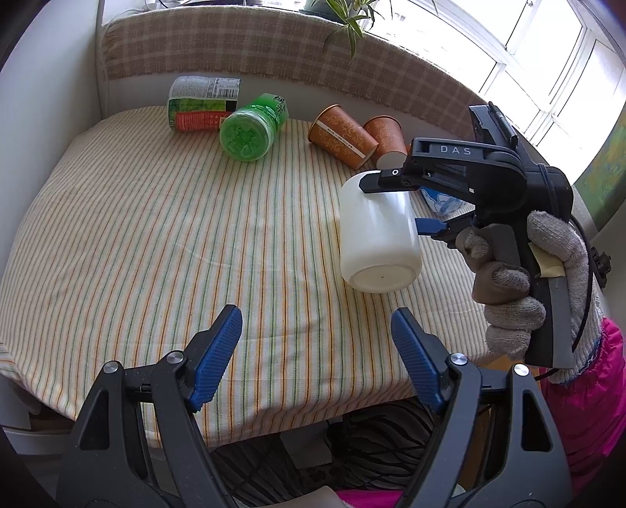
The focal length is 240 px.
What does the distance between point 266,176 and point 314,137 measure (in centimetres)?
9.9

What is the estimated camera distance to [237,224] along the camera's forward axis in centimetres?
23.3

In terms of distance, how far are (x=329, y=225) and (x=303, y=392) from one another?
174 millimetres

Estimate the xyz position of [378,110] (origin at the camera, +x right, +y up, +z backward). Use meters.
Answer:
(0.136, 0.292, -0.420)

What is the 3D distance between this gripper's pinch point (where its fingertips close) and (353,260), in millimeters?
67

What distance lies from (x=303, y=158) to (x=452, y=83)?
0.38m

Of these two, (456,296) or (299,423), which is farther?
(456,296)

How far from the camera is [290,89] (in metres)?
0.37

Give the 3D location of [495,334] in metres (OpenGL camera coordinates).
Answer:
(0.131, -0.059, -0.128)

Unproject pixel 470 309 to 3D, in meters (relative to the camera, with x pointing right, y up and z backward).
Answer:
(0.206, -0.074, -0.259)

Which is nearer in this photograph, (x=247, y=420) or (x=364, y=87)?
(x=247, y=420)

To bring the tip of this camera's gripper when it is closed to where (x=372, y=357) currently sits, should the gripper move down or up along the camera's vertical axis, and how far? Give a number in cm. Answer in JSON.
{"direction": "down", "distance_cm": 5.7}

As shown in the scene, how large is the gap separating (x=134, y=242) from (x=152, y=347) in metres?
0.11

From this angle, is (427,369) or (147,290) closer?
(427,369)

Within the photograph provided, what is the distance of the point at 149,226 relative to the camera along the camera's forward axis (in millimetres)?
202

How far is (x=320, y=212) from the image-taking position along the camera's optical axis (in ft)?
0.89

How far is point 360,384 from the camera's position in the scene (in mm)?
176

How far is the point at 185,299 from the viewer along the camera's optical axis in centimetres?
17.7

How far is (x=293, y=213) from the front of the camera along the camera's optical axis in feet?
0.86

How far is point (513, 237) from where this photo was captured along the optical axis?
12.0 centimetres

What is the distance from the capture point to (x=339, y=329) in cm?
19.8

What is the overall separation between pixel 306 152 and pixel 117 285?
0.993 feet

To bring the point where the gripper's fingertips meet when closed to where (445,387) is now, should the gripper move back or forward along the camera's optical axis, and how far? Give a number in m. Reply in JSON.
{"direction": "back", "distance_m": 0.071}

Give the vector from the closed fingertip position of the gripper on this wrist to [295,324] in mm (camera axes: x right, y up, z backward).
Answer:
(-13, -24, -61)

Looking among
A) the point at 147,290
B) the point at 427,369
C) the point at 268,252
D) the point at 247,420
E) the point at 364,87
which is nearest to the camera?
the point at 427,369

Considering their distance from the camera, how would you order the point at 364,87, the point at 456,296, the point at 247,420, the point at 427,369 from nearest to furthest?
the point at 427,369, the point at 247,420, the point at 456,296, the point at 364,87

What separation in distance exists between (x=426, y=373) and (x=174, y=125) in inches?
14.37
